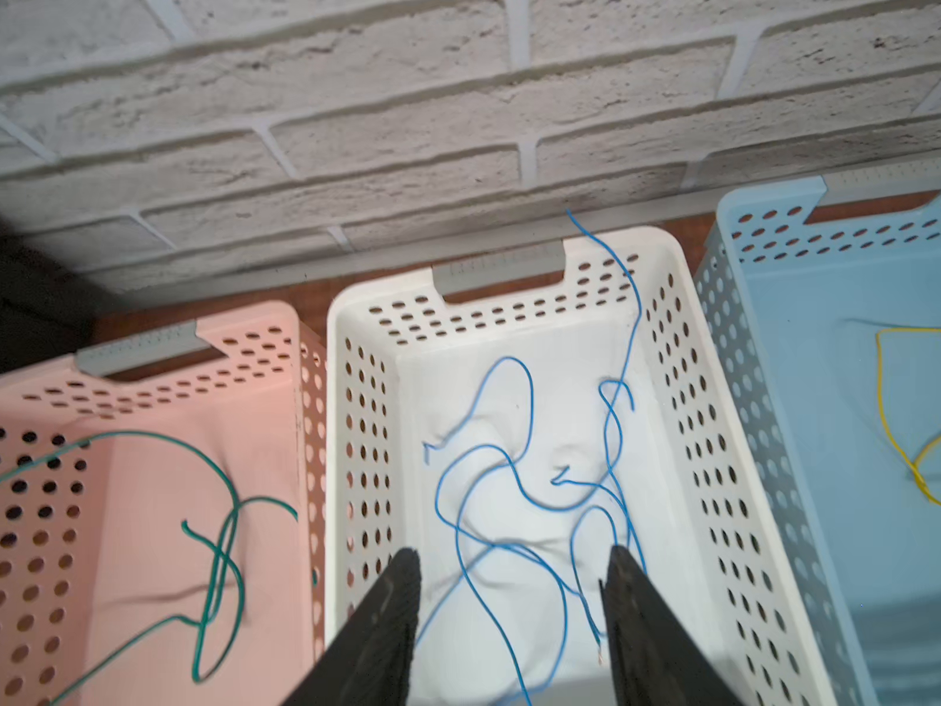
If this picture were projected onto a screen, which side would the blue basket near [936, 623] be on for the audience in front: right or left?
=> right
Would tapping the blue basket near [936, 623] from the left move it closer to the middle of the image?
=> no
